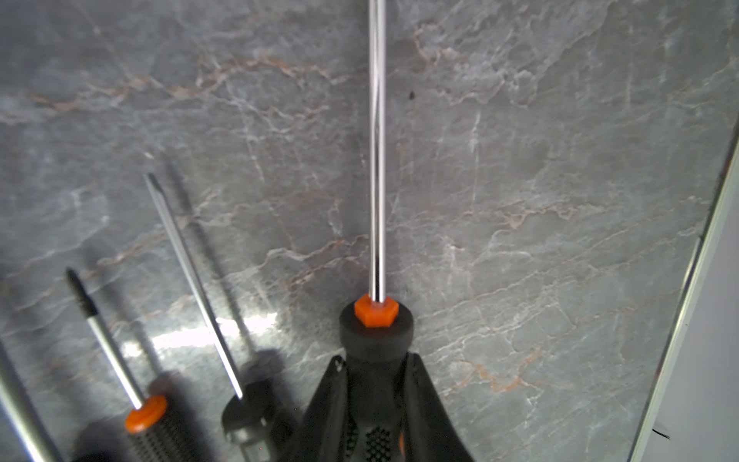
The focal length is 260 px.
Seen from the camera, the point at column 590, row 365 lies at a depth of 14.1 centimeters.
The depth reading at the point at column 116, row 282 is 8.2 centimeters.
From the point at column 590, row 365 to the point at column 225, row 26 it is 20.9 centimeters.
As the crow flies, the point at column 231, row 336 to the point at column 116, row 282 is 3.8 centimeters.
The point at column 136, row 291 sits 8.4 centimeters from the camera.
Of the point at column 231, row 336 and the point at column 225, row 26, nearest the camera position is the point at column 225, row 26.
